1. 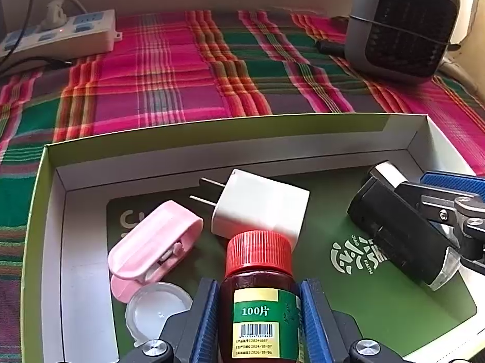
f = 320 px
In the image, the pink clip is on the left.
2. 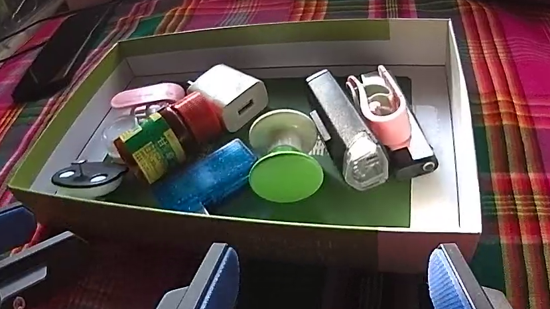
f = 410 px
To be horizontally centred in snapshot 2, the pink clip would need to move left.
